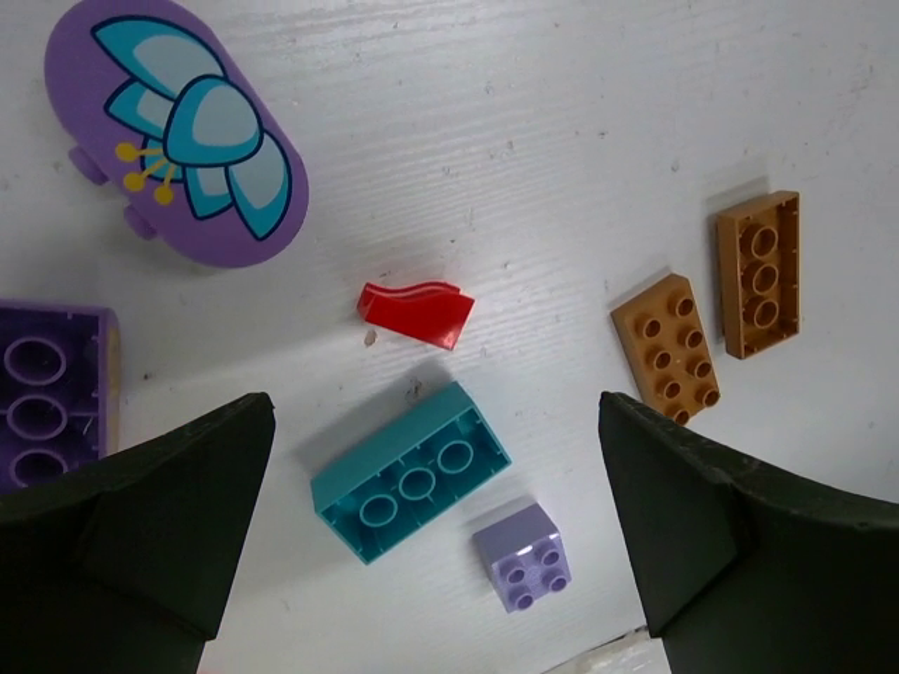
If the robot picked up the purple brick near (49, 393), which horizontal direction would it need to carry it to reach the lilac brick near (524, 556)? right
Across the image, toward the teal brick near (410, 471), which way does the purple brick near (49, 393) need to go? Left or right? right
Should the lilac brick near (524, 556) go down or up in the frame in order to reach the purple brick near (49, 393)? up
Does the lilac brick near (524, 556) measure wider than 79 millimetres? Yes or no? no
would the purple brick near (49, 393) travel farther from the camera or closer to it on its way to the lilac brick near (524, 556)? farther
